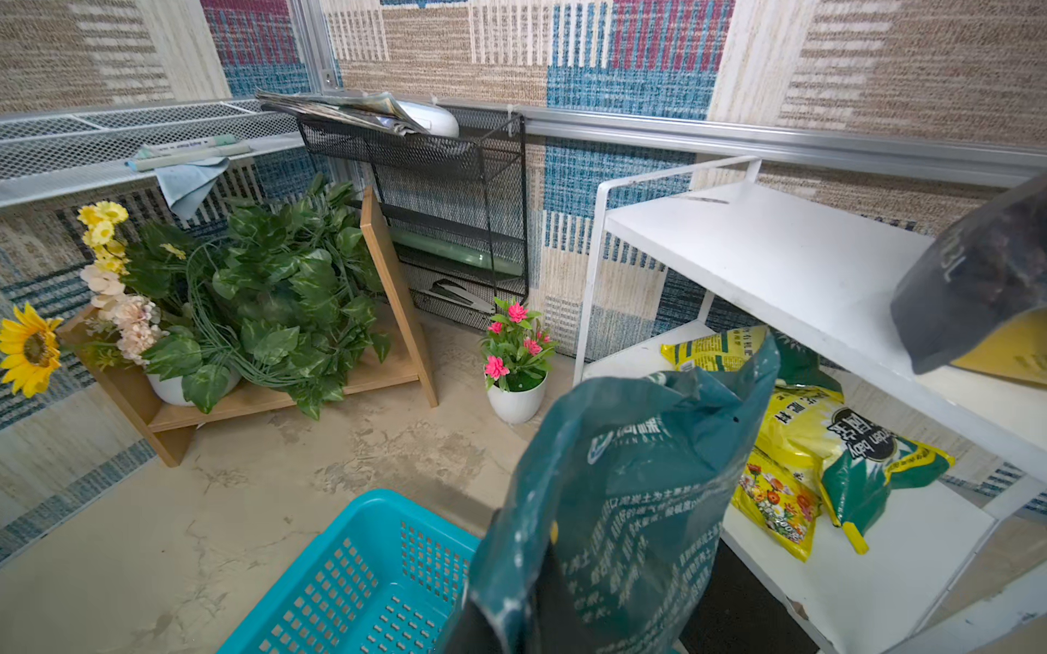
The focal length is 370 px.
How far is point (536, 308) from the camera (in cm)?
73.9
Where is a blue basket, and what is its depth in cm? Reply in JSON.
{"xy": [365, 595], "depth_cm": 37.7}
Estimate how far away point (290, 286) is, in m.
0.45
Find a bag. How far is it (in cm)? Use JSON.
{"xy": [950, 307], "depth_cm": 14.9}
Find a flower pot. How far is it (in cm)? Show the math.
Location: (514, 407)
Edges: (492, 406), (543, 396)
Apparent size = sqrt((543 - 492)^2 + (406 - 396)^2) = 52 px
Physical size ≈ 8.1 cm
Distance from the camera = focal length * physical size / apparent size = 370 * 8.1 / 52 = 57.6 cm
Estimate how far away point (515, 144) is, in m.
0.55
